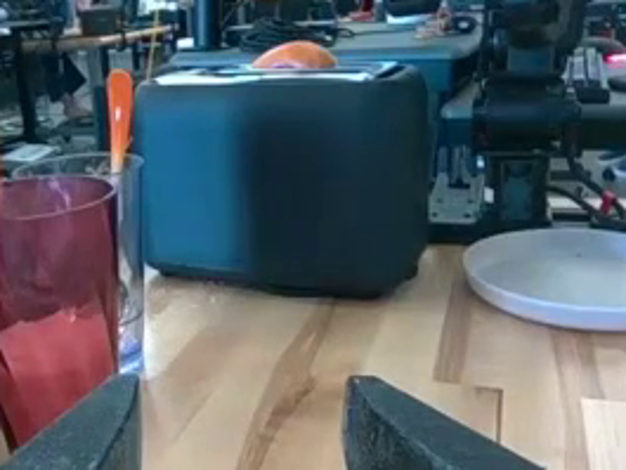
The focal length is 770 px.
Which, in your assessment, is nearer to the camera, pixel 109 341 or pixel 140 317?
pixel 109 341

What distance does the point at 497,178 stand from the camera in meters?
0.776

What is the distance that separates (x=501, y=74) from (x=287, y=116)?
22.5 centimetres

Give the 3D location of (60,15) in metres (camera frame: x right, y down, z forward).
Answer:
(-1.643, -1.433, 4.836)

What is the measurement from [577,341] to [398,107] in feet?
0.703

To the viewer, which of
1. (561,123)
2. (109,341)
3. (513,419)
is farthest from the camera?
(561,123)

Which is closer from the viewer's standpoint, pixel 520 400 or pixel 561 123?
pixel 520 400

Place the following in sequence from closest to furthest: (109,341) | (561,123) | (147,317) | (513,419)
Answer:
1. (109,341)
2. (513,419)
3. (147,317)
4. (561,123)

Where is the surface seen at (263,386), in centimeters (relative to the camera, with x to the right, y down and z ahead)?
(-3.4, 10.0, 50.2)

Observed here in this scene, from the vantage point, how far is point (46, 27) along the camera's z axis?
478.2 centimetres

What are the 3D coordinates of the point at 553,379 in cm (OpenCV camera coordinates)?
(14.7, 9.1, 50.6)

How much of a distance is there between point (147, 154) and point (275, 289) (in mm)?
159

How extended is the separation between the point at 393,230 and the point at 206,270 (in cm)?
16.2

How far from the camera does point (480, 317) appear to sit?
0.600 m

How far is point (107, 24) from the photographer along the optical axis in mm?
4841

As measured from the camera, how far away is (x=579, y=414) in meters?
0.466

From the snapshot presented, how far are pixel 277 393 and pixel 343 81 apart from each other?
10.02 inches

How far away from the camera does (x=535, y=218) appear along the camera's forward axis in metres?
0.774

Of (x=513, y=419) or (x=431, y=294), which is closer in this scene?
(x=513, y=419)

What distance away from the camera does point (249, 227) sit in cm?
64.8

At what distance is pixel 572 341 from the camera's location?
21.92 inches

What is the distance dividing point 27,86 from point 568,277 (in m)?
4.957

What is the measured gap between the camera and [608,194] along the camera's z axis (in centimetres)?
78.1
